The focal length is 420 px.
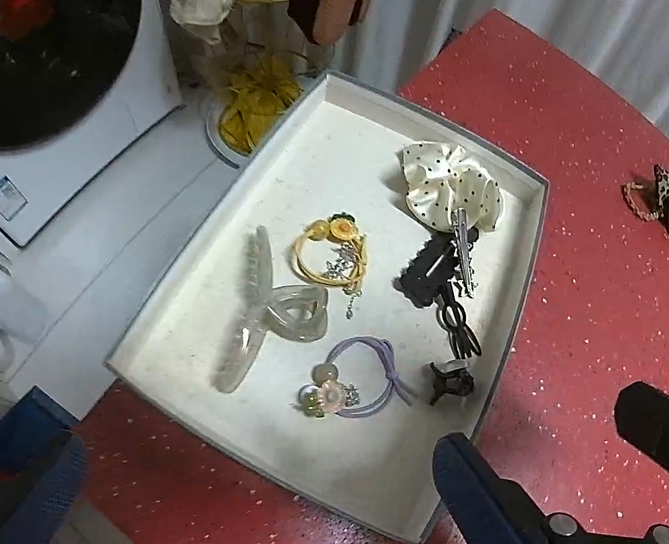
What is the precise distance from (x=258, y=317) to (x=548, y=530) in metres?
0.211

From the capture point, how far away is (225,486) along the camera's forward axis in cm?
21.7

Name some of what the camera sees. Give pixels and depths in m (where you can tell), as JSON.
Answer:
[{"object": "polka-dot scrunchie", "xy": [448, 184], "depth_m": 0.283}, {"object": "purple flower tie", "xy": [347, 385]}, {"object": "yellow sunflower tie", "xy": [331, 252]}, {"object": "grey tray", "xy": [520, 285], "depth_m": 0.272}]

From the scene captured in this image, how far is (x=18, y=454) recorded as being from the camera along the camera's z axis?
23.53 inches

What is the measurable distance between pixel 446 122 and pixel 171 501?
1.119 feet

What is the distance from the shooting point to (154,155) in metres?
0.995

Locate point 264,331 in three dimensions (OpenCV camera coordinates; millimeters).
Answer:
(-44, 37, 254)

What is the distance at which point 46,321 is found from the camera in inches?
30.41

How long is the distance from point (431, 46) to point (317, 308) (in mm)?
832

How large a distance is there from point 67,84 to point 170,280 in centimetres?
71.4

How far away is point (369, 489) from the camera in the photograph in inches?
8.92

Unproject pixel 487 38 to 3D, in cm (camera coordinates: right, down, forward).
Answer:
(21.5, -30.8, 46.5)

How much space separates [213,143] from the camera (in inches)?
39.91

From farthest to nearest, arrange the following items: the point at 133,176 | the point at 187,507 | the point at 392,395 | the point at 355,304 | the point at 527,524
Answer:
the point at 133,176 → the point at 355,304 → the point at 392,395 → the point at 187,507 → the point at 527,524

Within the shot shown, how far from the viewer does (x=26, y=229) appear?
2.566ft

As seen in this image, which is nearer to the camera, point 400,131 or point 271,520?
point 271,520

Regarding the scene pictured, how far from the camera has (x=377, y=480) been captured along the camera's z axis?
0.230 meters

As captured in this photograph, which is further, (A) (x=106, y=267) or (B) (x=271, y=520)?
(A) (x=106, y=267)
